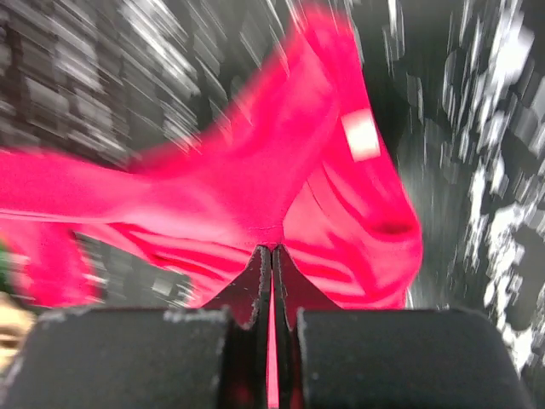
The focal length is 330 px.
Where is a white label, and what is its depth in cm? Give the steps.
Pixel: (362, 135)
Edge pixels: (355, 111), (368, 158)
Size in the image = sqrt((368 - 355)^2 + (158 - 111)^2) = 49 px
Real size: about 4.6 cm
Distance from the camera = focal length * real size / size in the image = 330 * 4.6 / 49 = 31.0 cm
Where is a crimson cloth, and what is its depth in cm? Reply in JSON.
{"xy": [311, 176], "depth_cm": 33.4}
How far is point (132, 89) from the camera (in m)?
0.397
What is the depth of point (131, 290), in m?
0.428
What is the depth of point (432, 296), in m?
0.320
